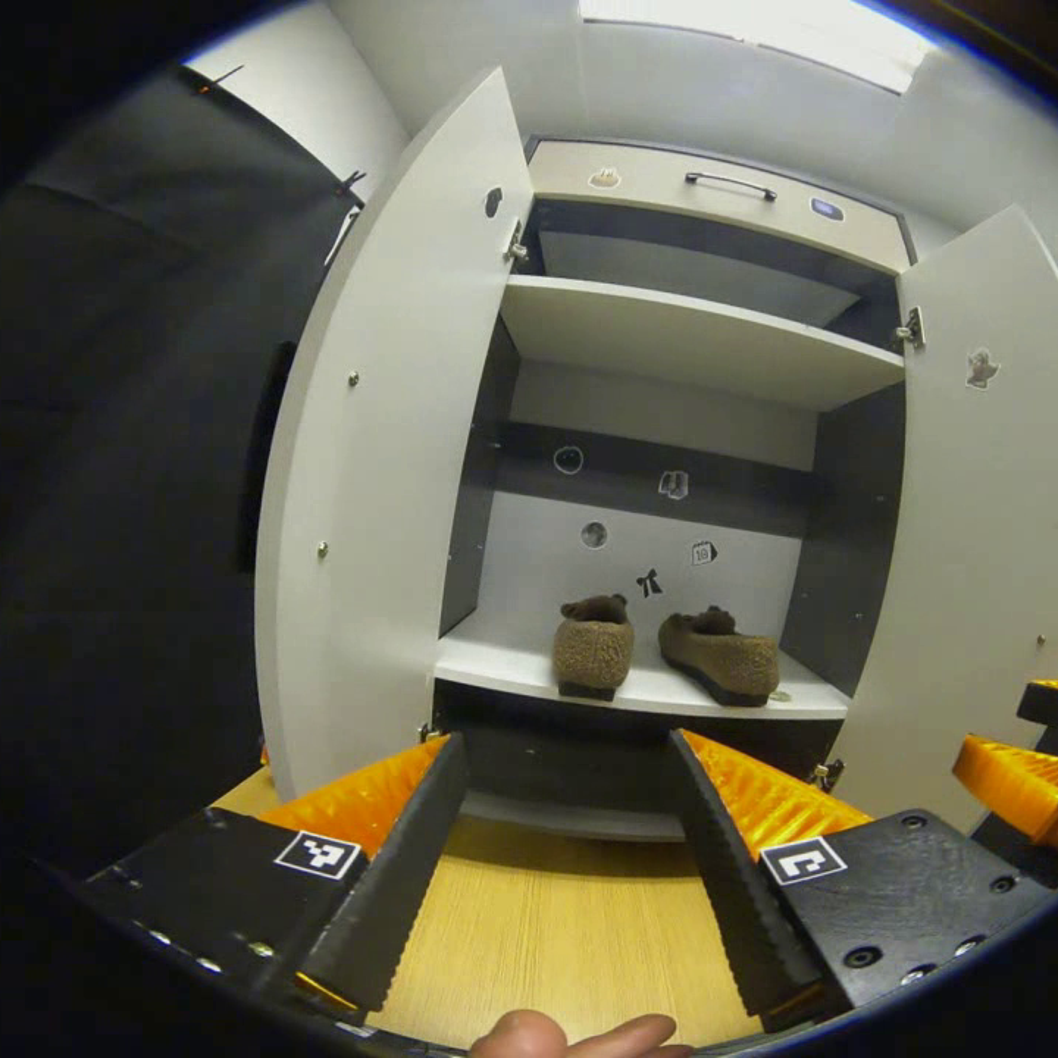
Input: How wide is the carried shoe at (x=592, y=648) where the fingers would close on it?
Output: 7.4 centimetres.
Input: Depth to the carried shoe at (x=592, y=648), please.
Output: 41.5 centimetres.
